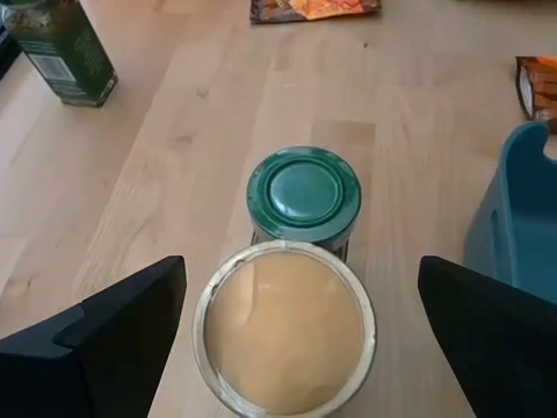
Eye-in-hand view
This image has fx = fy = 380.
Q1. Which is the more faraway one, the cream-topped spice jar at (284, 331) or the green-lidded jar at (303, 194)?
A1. The green-lidded jar, it's more distant.

